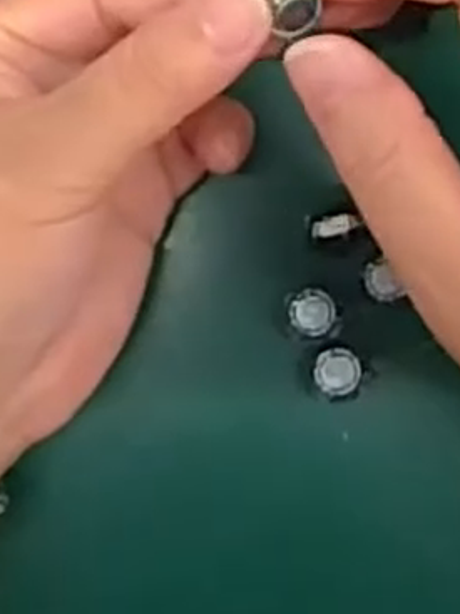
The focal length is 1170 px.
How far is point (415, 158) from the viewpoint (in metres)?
0.21

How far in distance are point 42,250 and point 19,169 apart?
1.7 cm

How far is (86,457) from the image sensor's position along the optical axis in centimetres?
33.3

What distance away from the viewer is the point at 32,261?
0.23 metres

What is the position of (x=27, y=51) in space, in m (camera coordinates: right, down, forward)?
(-0.042, -0.053, 0.242)

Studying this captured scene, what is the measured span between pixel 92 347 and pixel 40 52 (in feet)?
0.22

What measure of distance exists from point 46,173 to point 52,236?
0.045 ft

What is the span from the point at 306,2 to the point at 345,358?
114 millimetres

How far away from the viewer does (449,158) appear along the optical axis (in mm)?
219

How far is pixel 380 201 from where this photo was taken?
217 mm

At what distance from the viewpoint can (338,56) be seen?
210 millimetres

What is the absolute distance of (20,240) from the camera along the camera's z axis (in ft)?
0.73

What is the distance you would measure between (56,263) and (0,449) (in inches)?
1.96

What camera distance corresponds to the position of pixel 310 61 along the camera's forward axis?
21.2 centimetres

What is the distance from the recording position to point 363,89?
211 millimetres

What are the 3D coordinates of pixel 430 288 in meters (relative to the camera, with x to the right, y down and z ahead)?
(0.038, -0.004, 0.223)

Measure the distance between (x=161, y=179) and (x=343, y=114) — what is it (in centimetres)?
8.1

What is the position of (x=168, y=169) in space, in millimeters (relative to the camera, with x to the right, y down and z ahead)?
(-15, -33, 285)
